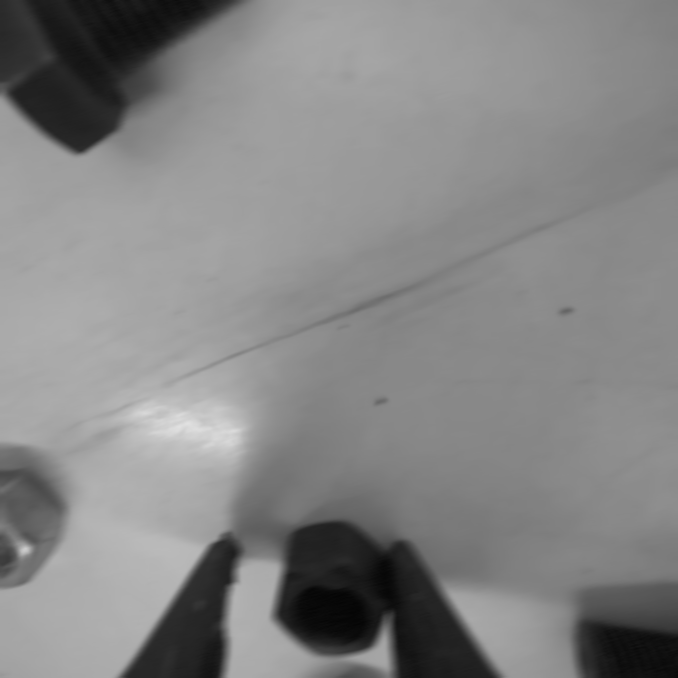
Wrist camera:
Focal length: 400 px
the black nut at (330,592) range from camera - 9.2 centimeters.
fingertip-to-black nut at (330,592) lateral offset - 0.7 centimeters right.
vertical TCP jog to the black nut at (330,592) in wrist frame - 0.3 centimeters down.
